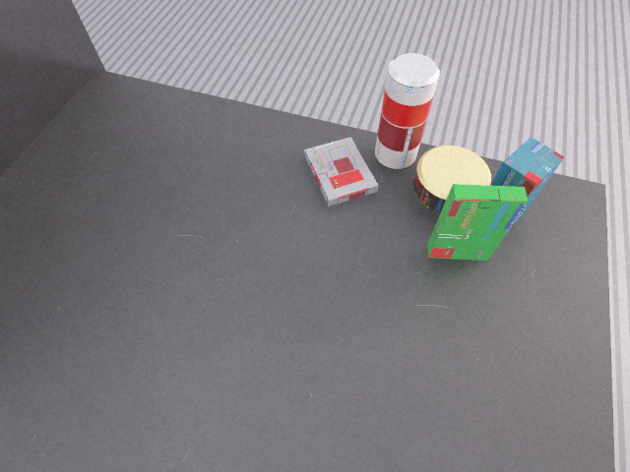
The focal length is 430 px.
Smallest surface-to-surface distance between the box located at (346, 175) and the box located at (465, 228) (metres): 0.090 metres
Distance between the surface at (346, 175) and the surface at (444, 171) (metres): 0.115 metres
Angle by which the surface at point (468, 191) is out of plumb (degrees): 90°
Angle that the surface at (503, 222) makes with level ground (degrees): 90°
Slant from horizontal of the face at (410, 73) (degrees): 0°
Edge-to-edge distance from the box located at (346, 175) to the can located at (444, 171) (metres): 0.043 metres
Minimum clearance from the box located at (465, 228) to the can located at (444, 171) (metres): 0.039 metres
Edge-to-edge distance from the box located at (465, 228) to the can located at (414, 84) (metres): 0.109 metres
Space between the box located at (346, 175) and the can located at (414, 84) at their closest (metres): 0.019 metres
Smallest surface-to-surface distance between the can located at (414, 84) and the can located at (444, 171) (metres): 0.011 metres
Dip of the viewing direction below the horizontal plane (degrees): 58°
